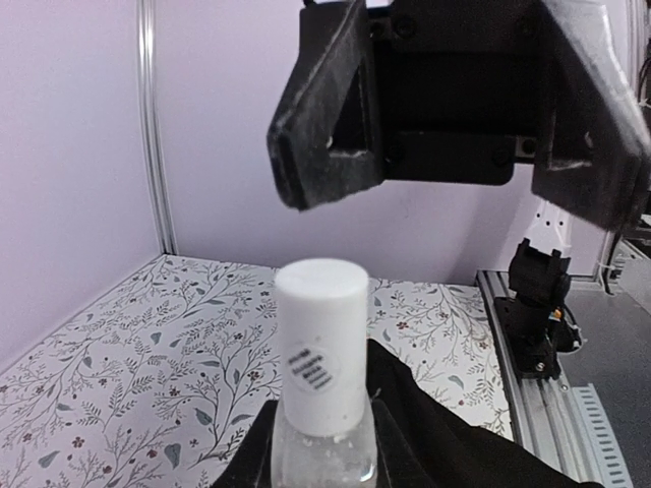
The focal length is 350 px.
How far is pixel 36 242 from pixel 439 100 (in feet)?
2.118

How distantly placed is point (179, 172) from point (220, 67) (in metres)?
0.262

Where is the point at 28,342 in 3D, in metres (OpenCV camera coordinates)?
(-0.513, 0.180, 0.437)

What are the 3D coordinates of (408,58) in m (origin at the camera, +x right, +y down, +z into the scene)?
(0.030, -0.062, 0.106)

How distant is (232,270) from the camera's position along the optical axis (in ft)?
2.300

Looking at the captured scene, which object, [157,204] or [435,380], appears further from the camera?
[157,204]

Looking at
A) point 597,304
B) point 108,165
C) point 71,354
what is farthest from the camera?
point 108,165

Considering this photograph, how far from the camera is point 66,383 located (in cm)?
36.8

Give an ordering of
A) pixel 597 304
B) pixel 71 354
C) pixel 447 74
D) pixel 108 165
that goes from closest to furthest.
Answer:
pixel 447 74
pixel 71 354
pixel 597 304
pixel 108 165

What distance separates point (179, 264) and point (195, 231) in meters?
0.112

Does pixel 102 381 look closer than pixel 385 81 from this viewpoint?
No

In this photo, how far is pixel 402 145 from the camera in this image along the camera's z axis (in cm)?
12.0

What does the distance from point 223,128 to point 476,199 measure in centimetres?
53.8

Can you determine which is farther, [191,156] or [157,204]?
[157,204]

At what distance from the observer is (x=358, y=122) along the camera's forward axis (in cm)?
10.5

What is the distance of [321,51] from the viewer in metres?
0.068

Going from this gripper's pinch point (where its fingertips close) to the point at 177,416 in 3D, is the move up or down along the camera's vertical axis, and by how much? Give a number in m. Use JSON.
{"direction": "down", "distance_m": 0.156}

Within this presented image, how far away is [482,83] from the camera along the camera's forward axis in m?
0.101

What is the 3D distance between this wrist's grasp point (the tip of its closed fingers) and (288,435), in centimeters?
3.5

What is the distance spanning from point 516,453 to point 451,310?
303mm

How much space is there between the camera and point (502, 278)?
63.6 centimetres

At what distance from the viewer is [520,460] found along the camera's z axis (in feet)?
0.815

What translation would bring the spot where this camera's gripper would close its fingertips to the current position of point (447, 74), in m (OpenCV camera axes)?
(0.042, -0.108, 0.010)

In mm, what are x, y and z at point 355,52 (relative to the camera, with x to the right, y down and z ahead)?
(9, -52, 86)

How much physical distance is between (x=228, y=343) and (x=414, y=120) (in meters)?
0.447

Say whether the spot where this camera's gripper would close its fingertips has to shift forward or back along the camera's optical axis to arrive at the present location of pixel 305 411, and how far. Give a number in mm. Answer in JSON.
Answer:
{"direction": "back", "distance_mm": 38}

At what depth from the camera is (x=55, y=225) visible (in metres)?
0.504
